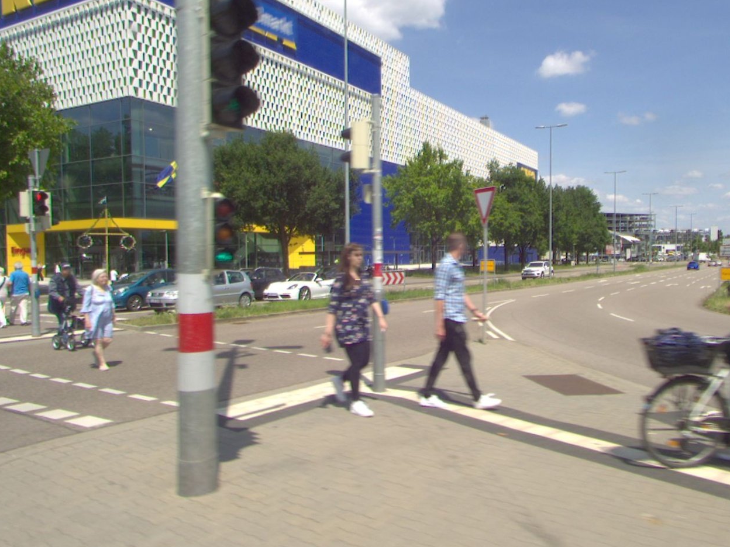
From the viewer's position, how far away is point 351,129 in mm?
6963

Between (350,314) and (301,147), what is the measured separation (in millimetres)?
41846

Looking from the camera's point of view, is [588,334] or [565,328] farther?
[565,328]

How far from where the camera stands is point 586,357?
33.1 ft

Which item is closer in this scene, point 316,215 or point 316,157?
point 316,215

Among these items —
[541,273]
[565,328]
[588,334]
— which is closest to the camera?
[588,334]

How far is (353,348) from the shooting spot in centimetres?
598

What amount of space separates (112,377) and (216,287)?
496 cm

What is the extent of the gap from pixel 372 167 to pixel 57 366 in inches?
244

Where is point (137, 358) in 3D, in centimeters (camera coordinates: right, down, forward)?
(-383, 139, 1019)

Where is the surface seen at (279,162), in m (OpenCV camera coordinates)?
(-5.66, -7.19, 39.31)

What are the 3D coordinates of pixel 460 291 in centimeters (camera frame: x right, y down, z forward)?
(105, 19, 618)

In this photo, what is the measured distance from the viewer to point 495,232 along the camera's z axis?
239ft

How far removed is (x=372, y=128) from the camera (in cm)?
690

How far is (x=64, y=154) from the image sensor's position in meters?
37.8

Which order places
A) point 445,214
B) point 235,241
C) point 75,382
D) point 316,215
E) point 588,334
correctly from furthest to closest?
point 445,214
point 316,215
point 588,334
point 75,382
point 235,241

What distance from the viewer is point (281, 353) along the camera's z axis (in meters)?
10.7

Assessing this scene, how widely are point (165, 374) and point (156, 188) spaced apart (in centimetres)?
3996

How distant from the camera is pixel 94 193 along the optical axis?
2144 inches

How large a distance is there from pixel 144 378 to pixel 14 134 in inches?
1285

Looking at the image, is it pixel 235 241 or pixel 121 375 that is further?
pixel 121 375

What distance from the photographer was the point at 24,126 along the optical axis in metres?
36.2

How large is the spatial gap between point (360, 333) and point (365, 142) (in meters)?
2.24
